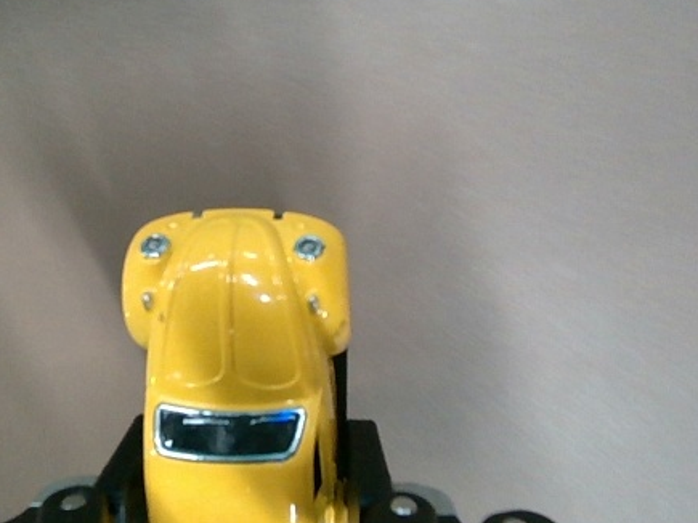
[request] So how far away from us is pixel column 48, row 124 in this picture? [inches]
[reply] 7.0 in
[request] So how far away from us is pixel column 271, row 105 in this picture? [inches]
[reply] 7.0 in
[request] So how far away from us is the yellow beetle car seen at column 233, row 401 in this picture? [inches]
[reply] 4.8 in
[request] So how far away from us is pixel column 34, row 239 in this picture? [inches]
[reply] 7.6 in
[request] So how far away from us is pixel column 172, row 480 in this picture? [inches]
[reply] 4.8 in
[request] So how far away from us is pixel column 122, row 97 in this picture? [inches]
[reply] 6.9 in
